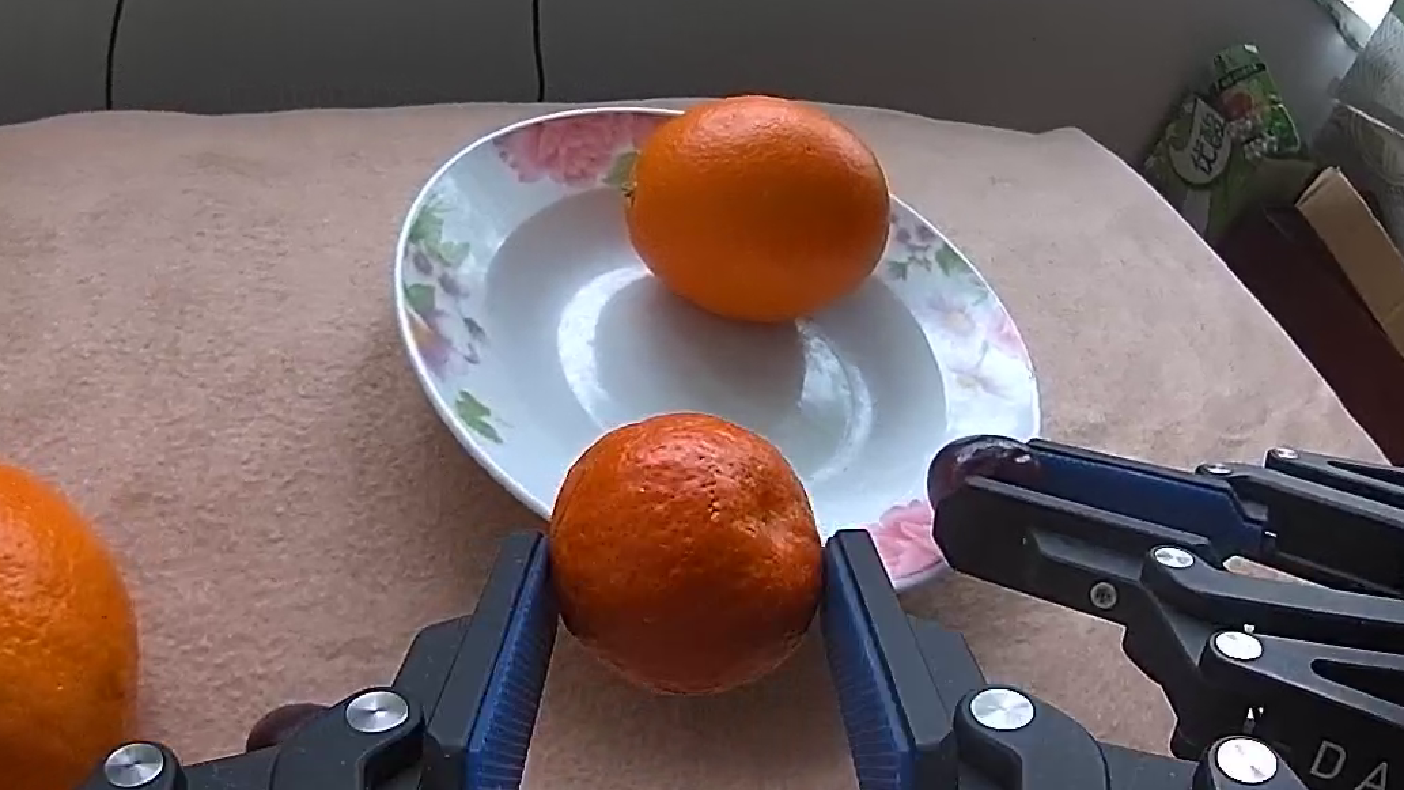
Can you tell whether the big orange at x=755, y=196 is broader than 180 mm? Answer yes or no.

No.

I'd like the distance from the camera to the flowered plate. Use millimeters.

217 mm.

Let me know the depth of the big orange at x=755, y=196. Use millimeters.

210 mm.

